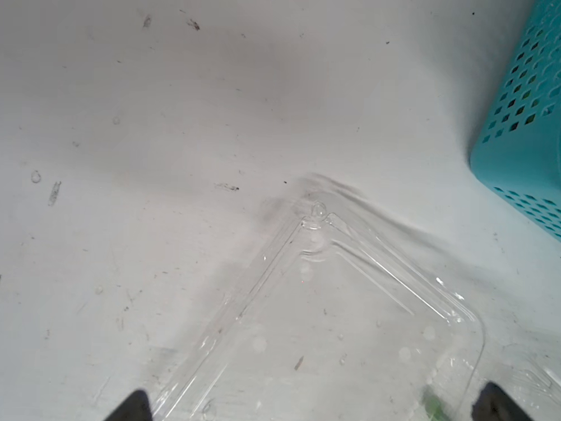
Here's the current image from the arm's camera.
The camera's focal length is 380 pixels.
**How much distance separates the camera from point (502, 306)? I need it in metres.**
~0.265 m

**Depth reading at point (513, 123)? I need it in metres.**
~0.212 m

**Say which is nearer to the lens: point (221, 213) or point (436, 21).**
point (221, 213)

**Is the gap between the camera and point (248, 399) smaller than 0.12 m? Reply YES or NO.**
NO

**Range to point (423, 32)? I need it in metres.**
~0.245 m

